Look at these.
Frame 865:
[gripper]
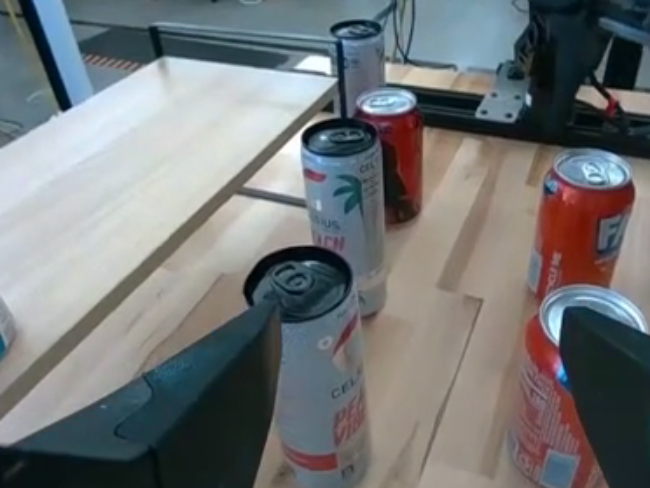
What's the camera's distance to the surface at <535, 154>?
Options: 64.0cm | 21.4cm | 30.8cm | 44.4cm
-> 64.0cm
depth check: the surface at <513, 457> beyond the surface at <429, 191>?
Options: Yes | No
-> No
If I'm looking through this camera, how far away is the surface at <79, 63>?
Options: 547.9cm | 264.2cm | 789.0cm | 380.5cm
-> 264.2cm
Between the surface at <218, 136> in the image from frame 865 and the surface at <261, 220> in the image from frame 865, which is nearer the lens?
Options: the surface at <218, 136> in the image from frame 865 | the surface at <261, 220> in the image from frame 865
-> the surface at <218, 136> in the image from frame 865
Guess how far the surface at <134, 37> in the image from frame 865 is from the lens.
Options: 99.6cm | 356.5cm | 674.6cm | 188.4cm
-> 356.5cm
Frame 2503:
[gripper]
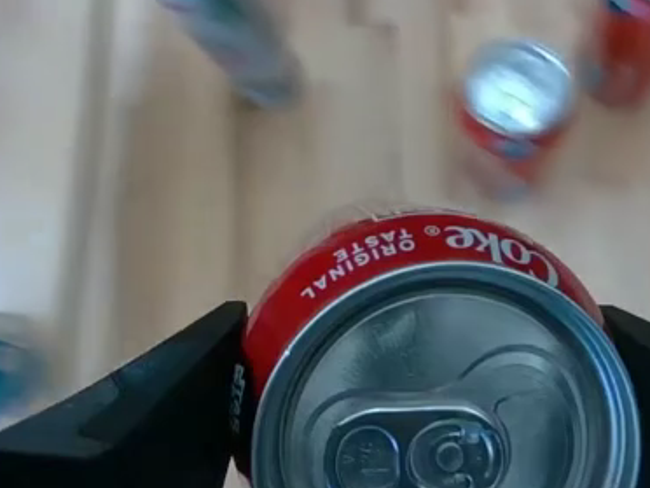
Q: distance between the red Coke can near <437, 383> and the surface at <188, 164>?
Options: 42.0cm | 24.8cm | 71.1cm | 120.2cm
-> 42.0cm
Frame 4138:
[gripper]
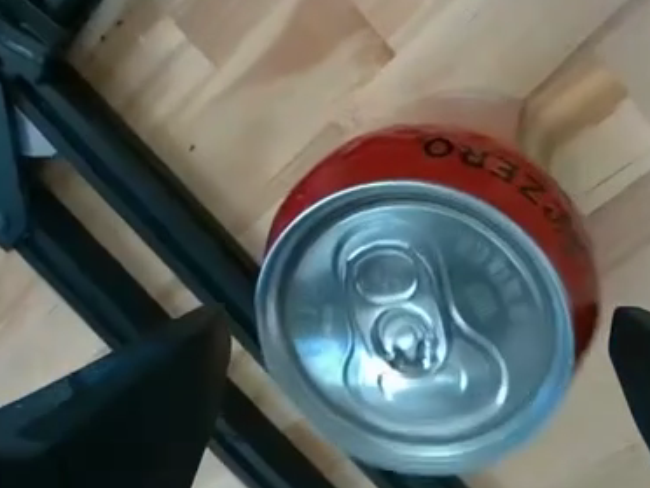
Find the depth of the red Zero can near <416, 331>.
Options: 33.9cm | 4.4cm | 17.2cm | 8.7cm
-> 8.7cm
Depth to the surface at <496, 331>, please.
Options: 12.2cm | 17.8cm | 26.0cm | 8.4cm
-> 8.4cm
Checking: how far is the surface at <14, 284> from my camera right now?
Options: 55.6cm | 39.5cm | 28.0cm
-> 28.0cm
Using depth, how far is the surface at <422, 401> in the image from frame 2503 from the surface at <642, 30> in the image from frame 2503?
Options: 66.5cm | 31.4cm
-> 31.4cm
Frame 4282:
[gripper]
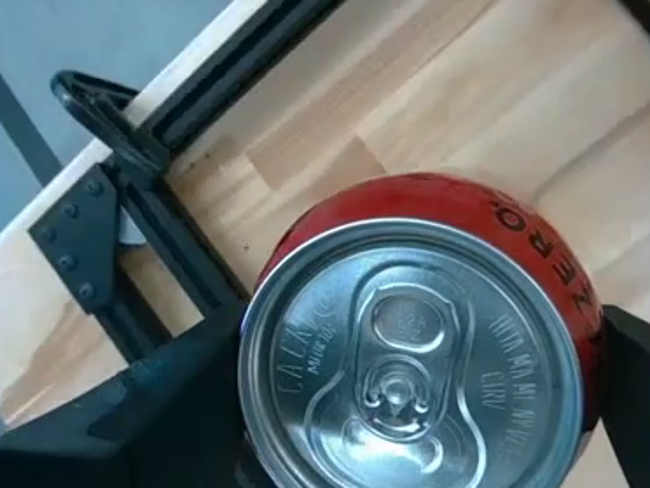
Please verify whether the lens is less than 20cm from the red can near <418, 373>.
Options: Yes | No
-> Yes
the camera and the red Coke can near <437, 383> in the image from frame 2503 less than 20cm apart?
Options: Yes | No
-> Yes
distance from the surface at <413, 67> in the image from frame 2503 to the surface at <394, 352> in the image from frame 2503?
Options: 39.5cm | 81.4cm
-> 39.5cm
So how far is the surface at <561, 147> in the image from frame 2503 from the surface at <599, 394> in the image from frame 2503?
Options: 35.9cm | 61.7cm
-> 35.9cm
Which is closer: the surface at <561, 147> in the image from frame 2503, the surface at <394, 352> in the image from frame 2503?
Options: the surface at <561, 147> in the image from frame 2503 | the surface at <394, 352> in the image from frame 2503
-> the surface at <394, 352> in the image from frame 2503
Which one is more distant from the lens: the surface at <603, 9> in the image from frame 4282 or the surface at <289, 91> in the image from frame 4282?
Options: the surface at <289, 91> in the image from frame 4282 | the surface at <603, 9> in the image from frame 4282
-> the surface at <289, 91> in the image from frame 4282
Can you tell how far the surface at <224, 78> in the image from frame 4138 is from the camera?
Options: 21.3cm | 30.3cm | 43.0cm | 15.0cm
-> 21.3cm
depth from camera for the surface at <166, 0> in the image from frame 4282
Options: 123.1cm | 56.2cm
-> 123.1cm
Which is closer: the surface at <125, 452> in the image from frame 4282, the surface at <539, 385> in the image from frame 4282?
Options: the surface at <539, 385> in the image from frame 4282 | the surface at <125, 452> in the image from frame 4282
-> the surface at <125, 452> in the image from frame 4282
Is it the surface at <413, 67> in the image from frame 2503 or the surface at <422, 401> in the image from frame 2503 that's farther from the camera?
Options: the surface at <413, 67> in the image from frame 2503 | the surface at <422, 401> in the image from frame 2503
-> the surface at <413, 67> in the image from frame 2503
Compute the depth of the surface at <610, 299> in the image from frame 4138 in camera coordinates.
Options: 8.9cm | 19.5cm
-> 19.5cm
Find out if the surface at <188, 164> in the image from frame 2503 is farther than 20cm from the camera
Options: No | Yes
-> Yes
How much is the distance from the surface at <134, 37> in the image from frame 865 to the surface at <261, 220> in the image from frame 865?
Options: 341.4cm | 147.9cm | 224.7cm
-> 341.4cm
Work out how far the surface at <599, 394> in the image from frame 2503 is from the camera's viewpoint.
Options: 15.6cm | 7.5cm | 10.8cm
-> 7.5cm
